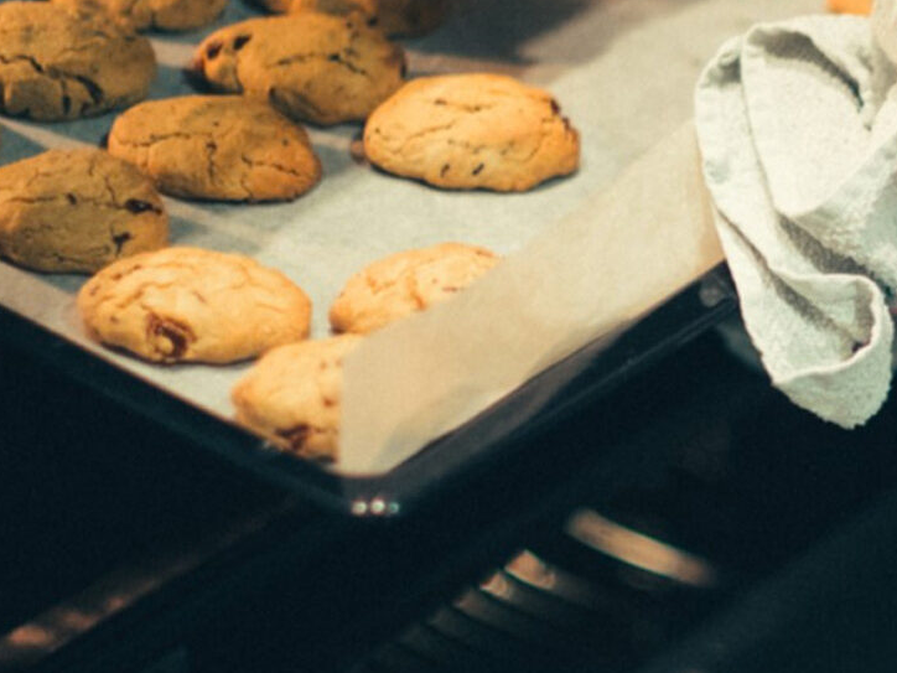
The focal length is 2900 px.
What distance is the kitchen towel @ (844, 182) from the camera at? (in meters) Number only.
0.991
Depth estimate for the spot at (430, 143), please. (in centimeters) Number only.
116.7
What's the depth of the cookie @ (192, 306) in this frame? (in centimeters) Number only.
104.2
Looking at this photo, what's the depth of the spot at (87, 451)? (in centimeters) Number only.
113.6
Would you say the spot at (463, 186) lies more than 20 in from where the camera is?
yes
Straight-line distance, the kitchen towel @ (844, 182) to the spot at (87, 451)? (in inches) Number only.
13.2
